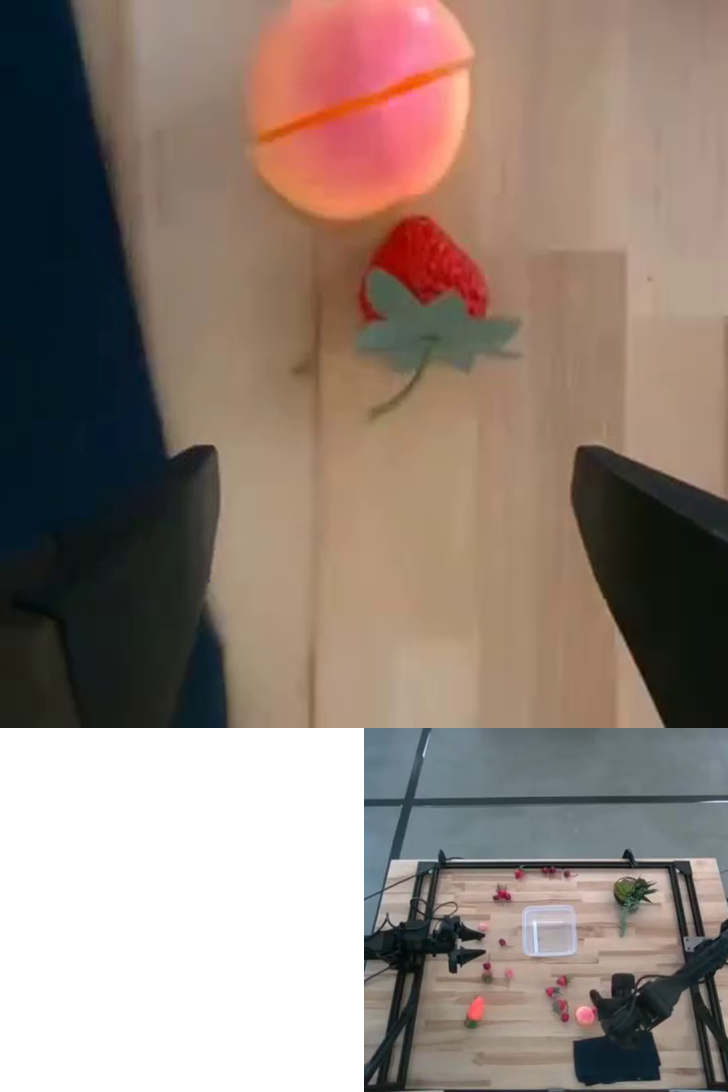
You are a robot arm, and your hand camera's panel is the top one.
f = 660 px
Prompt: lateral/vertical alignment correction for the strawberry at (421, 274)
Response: right by 0.006 metres / up by 0.019 metres

